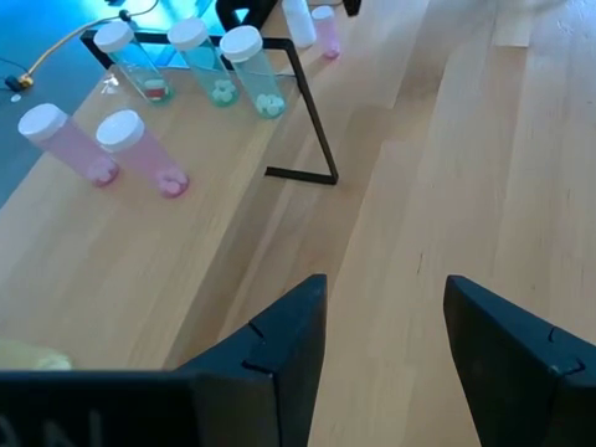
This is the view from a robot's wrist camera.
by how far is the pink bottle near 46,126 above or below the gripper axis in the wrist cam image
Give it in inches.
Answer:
1.2 up
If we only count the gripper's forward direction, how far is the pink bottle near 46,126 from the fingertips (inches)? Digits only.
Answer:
6.4
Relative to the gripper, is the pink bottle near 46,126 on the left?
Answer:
yes
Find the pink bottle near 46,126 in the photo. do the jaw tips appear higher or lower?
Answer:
lower
